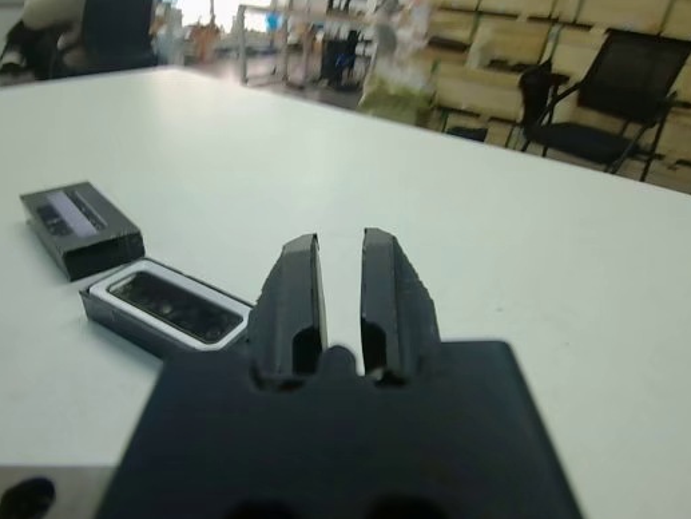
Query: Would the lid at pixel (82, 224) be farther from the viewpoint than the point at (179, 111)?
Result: No
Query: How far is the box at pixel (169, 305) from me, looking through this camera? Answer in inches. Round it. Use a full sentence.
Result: Seen from the camera, the box at pixel (169, 305) lies at a depth of 9in.
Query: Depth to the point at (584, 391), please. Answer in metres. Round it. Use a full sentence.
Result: From the viewpoint of this photo, the point at (584, 391) is 0.23m away.
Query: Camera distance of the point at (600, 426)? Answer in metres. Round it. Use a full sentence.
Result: The distance between the lens and the point at (600, 426) is 0.21m.
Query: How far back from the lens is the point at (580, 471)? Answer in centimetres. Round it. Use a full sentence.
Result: In this image, the depth of the point at (580, 471) is roughly 19cm.
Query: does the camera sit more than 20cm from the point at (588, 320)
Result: Yes
